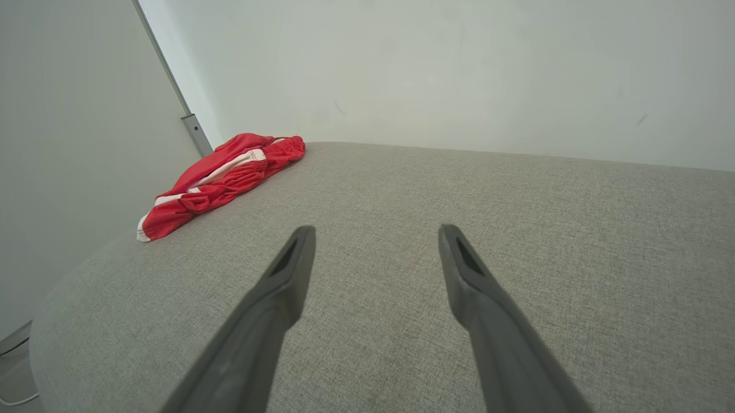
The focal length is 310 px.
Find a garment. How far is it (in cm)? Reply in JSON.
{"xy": [219, 180], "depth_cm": 40.8}
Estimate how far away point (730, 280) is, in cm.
16.9
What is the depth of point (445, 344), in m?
0.175
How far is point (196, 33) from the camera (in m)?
0.861
